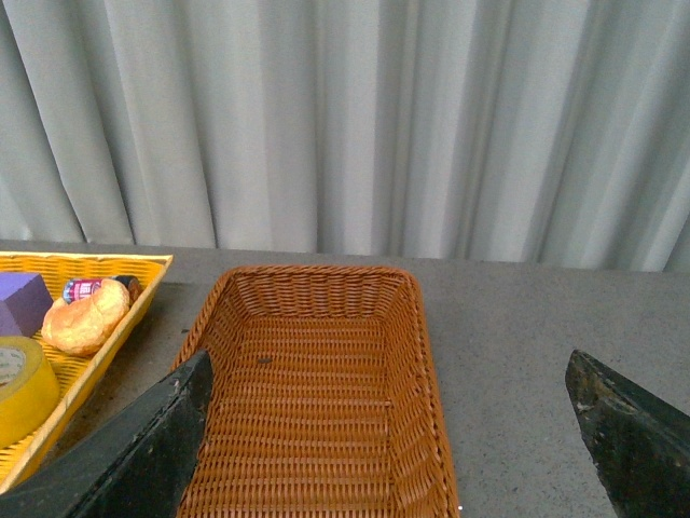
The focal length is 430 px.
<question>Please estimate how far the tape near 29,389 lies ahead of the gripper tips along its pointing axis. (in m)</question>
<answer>I'd say 0.204 metres.</answer>
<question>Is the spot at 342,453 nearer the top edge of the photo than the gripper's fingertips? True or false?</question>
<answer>False.</answer>
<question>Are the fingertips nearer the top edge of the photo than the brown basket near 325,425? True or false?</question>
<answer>True.</answer>
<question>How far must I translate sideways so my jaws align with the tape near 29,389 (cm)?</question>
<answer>Maybe 29.9 centimetres left.</answer>
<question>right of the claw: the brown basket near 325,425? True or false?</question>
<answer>false</answer>
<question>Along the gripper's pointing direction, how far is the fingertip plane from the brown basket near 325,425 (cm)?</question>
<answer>Around 19.4 centimetres to go.</answer>
